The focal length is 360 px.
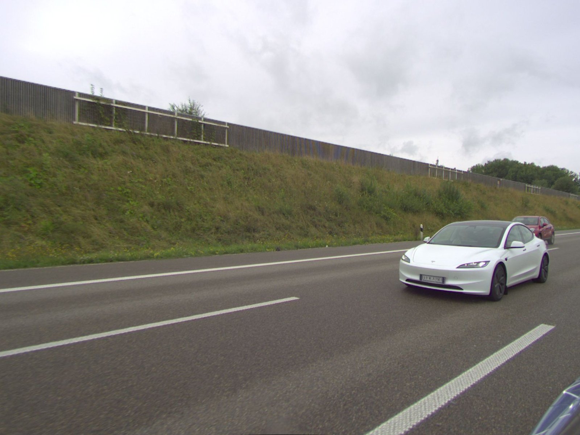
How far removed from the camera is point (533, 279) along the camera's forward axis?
8.59m

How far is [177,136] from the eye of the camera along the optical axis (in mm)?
25355

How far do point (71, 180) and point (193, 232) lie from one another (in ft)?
19.5

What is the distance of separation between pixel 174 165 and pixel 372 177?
55.4 ft

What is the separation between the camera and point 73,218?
48.5ft

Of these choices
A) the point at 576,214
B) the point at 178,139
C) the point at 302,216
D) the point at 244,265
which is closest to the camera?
the point at 244,265

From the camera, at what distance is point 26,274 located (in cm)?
851

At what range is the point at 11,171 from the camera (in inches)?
604

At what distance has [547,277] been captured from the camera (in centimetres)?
841

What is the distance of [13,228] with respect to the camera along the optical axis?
1265 cm

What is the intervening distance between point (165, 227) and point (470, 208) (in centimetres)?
3294

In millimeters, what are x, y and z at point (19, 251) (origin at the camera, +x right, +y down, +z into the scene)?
(-8130, 996, 10741)

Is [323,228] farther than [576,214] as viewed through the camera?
No

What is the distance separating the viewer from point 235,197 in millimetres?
21293

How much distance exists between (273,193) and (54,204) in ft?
41.8

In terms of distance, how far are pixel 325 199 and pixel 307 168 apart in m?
4.84

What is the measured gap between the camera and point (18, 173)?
15455 mm

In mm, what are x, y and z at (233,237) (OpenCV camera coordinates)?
(-2762, 967, 17492)

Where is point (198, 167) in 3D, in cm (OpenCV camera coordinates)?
(-569, -303, 2242)

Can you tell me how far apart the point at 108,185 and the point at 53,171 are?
2.33 metres

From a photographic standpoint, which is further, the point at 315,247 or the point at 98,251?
the point at 315,247

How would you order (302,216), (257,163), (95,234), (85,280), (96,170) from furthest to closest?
(257,163), (302,216), (96,170), (95,234), (85,280)

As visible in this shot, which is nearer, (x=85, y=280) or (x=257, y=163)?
(x=85, y=280)
